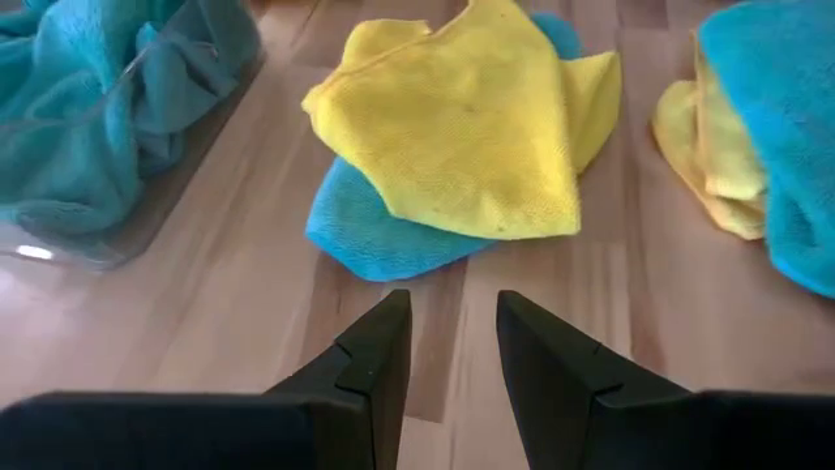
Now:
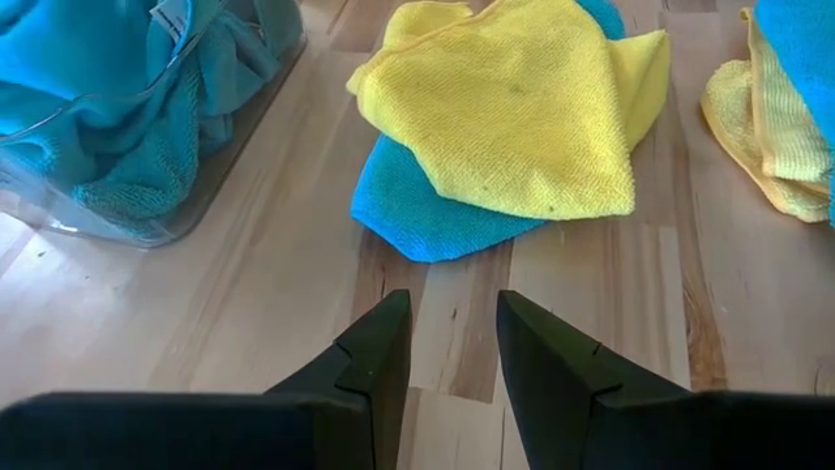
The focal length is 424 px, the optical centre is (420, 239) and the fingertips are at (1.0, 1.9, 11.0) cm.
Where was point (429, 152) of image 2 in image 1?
[381, 174]
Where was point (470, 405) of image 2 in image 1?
[421, 426]
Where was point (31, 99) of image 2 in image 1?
out of view
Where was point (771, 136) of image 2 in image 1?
[714, 155]
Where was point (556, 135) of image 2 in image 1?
[506, 156]
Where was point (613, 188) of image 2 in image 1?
[560, 209]
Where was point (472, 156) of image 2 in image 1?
[423, 177]
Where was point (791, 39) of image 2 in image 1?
[731, 63]
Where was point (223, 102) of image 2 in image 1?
[171, 121]
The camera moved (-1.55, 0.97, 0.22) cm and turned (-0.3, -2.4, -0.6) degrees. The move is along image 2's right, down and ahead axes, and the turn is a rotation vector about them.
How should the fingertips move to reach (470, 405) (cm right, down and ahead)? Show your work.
Same point in image 1: (421, 426)
Lens distortion: small
Without the rotation = (421, 426) rotated by (0.3, 2.4, 0.6) degrees = (437, 424)
Parallax in x = 437 - 470 = -33 px
Pixels from centre = 437 - 420 = 17 px
Depth = (focal length * move right - pixels from centre * move ahead) / parallax = (424 * (-1.55) - 17 * 0.22) / (-33) = (-657.2 - 3.74) / (-33) = -660.94 / (-33) = 20.0 cm
Right of the camera = (x - centre x) * depth / focal length = (470 - 420) * 20.0 / 424 = 2.4 cm
Down from the camera = (y - centre y) * depth / focal length = (405 - 239) * 20.0 / 424 = 7.8 cm
Offset = (right, down, depth) - fingertips = (2.4, 7.8, 20.0) - (1.0, 1.9, 11.0) = (1.4, 5.9, 9.0) cm
If I closed now, would that point be between the fingertips? no
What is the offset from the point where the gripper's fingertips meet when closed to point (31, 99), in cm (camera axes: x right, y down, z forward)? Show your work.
Same point in image 1: out of view, so can't triangulate
Depth by eye: about 20.7 cm
Right of the camera: about -19.2 cm
Down from the camera: about -6.9 cm
Offset = (right, down, depth) - fingertips = (-19.2, -6.9, 20.7) - (1.0, 1.9, 11.0) = (-20.2, -8.8, 9.7) cm
If I closed now, would that point be between the fingertips? no
